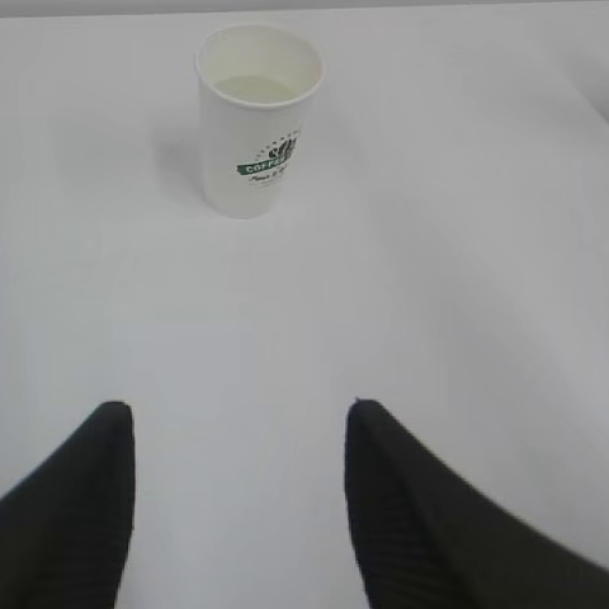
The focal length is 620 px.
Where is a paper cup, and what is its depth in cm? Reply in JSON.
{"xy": [259, 121], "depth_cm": 39.2}
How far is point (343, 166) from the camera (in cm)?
53.0
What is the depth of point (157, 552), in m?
0.330
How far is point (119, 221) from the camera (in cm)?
47.1
